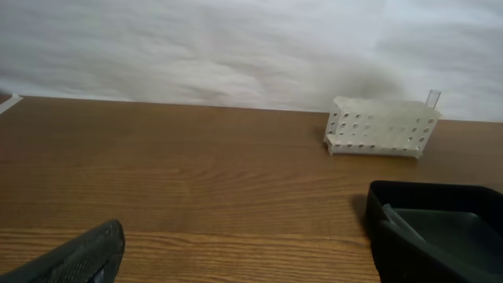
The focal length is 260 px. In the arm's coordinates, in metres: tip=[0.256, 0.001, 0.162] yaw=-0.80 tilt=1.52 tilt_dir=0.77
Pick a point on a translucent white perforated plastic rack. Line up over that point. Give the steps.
Translucent white perforated plastic rack: at (374, 126)
Where the gripper would land: below the picture
Gap right in the picture ≈ 0.227 m
Gap up in the picture ≈ 0.348 m
Picture right, in the arm's axes = (cos(yaw), sin(yaw)) = (cos(-0.80), sin(-0.80)) = (0.697, -0.717)
Picture up, in the arm's axes = (-sin(yaw), cos(yaw)) = (0.717, 0.697)
Move = gap right × picture right + gap up × picture up = 0.227 × (0.697, -0.717) + 0.348 × (0.717, 0.697) = (0.408, 0.080) m
Target = tip + move = (0.256, 0.001) + (0.408, 0.080) = (0.664, 0.081) m
Length of the move = √(0.408² + 0.080²) = 0.416 m
Already lined up (within 0.02 m)? 0.416 ≥ 0.02, so no
